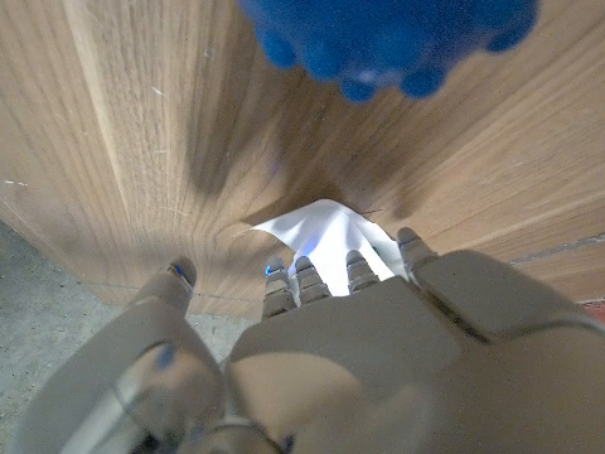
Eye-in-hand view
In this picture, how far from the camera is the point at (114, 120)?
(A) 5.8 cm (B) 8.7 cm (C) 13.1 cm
(C) 13.1 cm
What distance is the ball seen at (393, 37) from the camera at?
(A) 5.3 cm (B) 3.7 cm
(B) 3.7 cm
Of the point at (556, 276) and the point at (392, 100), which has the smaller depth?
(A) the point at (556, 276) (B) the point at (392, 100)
(B) the point at (392, 100)
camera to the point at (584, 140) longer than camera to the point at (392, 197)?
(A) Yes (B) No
(B) No
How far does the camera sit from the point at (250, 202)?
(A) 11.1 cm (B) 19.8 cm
(B) 19.8 cm
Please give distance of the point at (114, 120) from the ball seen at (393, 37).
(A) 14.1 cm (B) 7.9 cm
(A) 14.1 cm
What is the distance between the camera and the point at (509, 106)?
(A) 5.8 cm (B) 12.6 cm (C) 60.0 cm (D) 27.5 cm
(B) 12.6 cm
